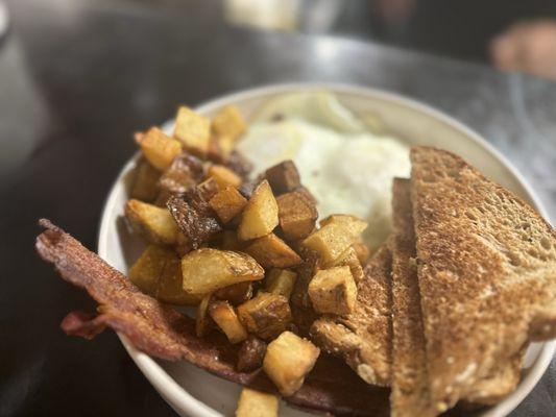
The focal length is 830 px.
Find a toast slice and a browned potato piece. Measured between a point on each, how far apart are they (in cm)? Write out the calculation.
Toast slice: pixel (363, 324), depth ≈ 45.4 cm
Browned potato piece: pixel (217, 270), depth ≈ 44.0 cm
Offset in the image plane ≈ 8.5 cm
Depth offset = 45.4 - 44.0 = 1.4 cm
Total distance = sqrt(offset in the image plane^2 + depth offset^2) = sqrt(8.5^2 + 1.4^2) = 8.6 cm
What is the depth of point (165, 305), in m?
0.464
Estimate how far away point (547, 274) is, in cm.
44.2
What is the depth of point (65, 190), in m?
0.602
